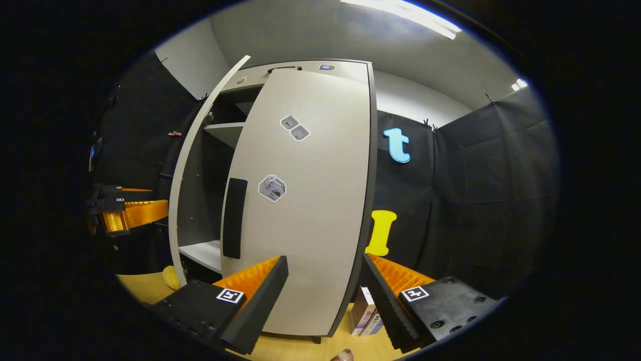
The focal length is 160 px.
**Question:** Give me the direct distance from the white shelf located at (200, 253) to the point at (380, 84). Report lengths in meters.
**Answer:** 1.716 meters

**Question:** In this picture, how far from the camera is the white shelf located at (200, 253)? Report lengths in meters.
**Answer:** 0.332 meters

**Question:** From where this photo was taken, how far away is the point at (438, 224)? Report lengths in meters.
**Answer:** 0.719 meters

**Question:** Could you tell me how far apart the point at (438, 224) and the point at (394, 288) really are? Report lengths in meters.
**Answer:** 0.921 meters

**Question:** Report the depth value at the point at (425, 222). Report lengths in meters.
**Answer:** 0.798 meters

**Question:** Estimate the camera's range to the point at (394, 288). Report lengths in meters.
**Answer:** 0.074 meters

